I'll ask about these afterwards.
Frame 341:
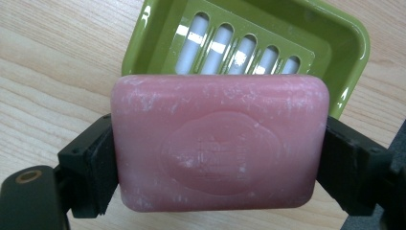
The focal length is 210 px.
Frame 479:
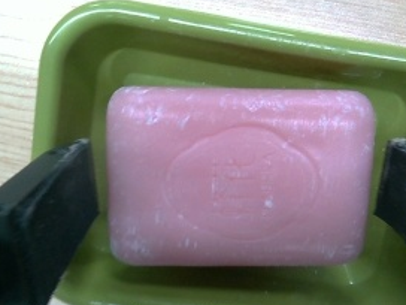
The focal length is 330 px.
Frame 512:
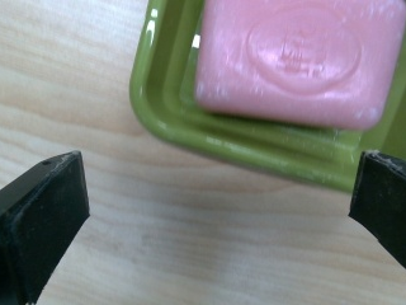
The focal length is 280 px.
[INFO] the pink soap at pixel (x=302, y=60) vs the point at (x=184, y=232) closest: the pink soap at pixel (x=302, y=60)
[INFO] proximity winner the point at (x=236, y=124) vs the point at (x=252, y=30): the point at (x=252, y=30)
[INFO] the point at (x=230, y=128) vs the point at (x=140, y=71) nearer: the point at (x=140, y=71)
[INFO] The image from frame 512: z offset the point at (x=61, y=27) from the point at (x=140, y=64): 1.3 in
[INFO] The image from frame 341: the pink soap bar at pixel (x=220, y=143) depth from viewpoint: 2.8 in
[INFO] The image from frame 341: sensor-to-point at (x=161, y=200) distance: 3.0 in
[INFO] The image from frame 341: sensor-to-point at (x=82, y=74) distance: 5.6 in
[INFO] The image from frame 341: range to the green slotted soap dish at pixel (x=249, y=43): 5.7 in
